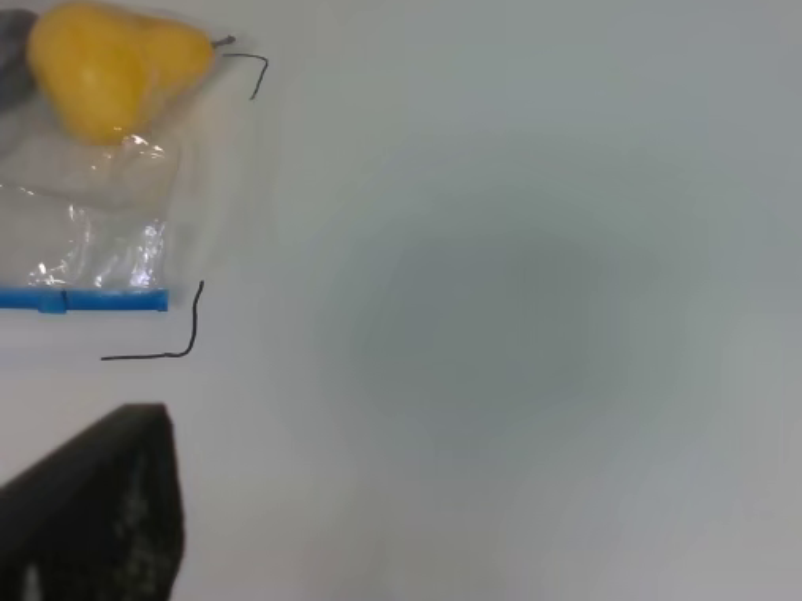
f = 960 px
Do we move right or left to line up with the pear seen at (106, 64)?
For the pear seen at (106, 64), it's left.
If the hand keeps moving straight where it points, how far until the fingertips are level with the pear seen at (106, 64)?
15.5 in from the fingertips.
